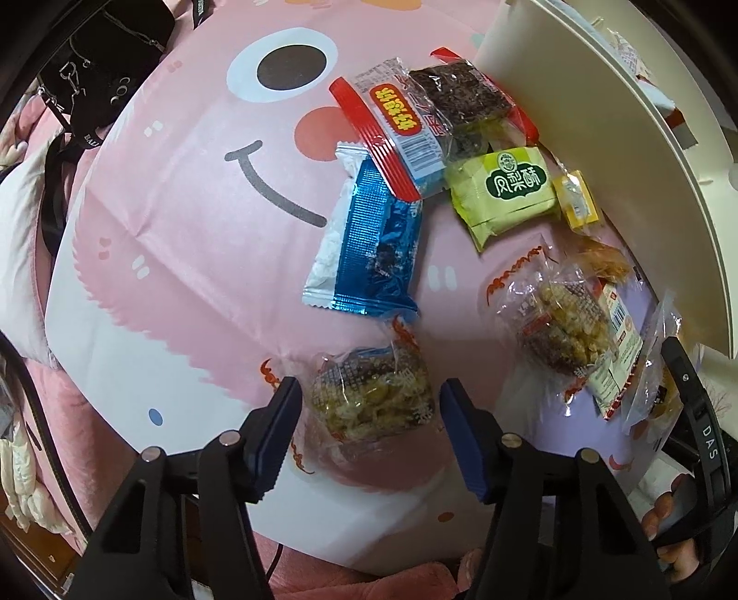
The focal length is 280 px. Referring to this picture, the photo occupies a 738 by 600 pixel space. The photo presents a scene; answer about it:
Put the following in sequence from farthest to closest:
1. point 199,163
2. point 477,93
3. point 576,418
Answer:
point 576,418 → point 199,163 → point 477,93

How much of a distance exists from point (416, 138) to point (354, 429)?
0.126m

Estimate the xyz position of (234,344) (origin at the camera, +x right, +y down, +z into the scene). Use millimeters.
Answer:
(-70, 16, 137)

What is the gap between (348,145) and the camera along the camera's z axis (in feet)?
0.367

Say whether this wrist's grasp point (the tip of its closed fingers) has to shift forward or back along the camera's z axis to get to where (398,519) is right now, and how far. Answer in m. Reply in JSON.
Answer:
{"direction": "forward", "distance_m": 0.029}

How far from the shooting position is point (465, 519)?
0.537ft

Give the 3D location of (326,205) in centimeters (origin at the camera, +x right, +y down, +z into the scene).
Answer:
(-2.0, -5.2, 12.9)

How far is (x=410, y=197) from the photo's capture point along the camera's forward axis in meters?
0.105

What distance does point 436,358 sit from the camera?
0.142 meters

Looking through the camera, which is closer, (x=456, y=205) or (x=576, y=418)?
(x=456, y=205)

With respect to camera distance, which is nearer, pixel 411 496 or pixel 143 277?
pixel 143 277

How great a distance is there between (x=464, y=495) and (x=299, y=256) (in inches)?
7.29

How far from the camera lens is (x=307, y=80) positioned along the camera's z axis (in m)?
0.117

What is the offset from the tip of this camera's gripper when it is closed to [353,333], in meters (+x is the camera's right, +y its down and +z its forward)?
(-0.007, -0.025, 0.008)

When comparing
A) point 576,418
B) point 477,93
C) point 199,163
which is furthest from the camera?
point 576,418

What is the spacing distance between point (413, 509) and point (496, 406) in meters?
0.090

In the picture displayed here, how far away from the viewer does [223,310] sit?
134 mm

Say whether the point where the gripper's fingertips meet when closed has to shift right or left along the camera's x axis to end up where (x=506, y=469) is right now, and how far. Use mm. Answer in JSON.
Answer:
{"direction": "right", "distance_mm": 39}

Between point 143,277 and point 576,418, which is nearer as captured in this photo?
point 143,277

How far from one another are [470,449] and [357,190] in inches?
4.08

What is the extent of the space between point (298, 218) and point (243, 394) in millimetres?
97

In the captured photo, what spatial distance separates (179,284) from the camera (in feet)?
0.427

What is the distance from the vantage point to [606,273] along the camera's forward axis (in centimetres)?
12.6

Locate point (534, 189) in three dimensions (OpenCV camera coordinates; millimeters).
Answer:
(83, -62, 115)

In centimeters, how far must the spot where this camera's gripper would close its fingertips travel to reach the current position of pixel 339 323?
3.3

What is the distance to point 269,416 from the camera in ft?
0.277
